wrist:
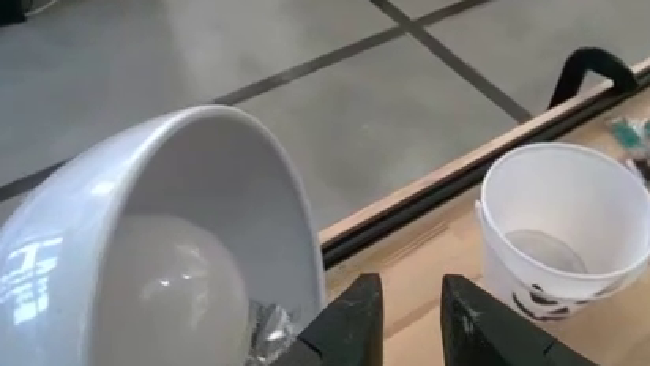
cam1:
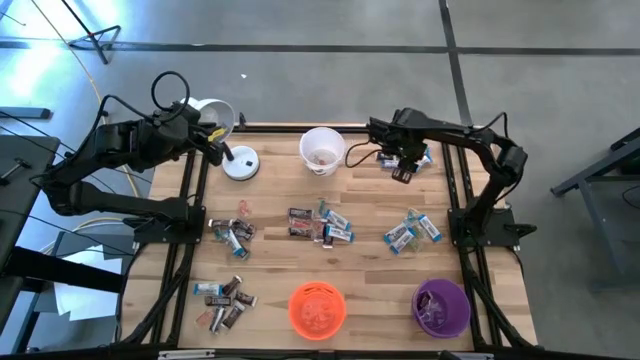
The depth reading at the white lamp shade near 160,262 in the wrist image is 15.3 cm.
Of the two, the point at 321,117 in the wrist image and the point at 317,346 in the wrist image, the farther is the point at 321,117 in the wrist image.
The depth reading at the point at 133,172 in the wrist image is 12.0 cm.
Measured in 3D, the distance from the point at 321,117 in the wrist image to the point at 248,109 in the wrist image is 29.9 cm.
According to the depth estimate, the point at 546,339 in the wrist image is 7.2 cm from the camera.
